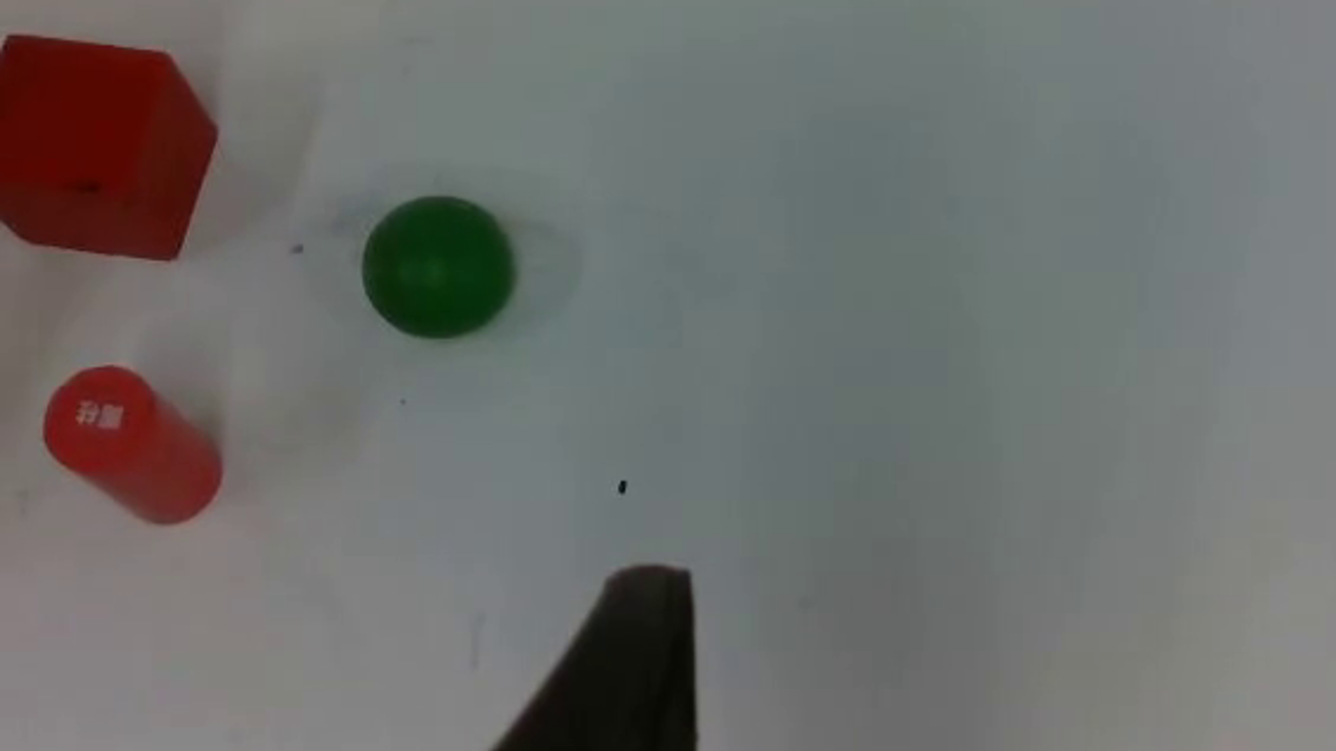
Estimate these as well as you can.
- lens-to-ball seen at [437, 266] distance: 41.6 cm.
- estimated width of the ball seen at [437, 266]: 4.3 cm.
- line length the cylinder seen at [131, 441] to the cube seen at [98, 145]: 9.5 cm.
